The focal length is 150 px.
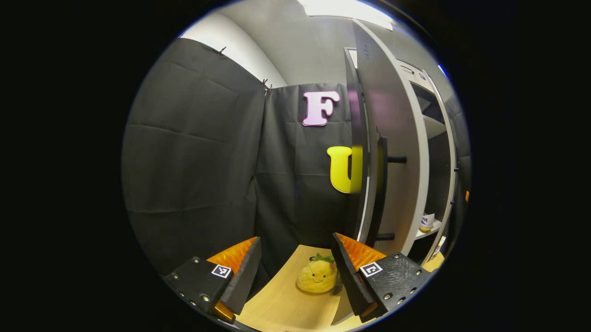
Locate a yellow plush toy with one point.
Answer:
(318,276)

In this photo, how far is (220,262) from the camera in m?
0.08

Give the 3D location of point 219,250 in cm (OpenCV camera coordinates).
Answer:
(-54.2, 68.0, 80.8)

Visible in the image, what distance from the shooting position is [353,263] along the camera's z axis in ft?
0.26

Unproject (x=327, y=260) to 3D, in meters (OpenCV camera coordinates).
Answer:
(0.144, 0.453, 0.505)

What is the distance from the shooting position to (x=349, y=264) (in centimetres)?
7.8

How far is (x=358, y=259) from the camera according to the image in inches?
3.26

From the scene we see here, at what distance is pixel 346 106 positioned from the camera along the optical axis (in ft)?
3.35

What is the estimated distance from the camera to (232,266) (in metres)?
0.08

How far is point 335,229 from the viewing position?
993mm

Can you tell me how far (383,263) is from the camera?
0.06 metres

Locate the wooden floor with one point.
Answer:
(281, 305)
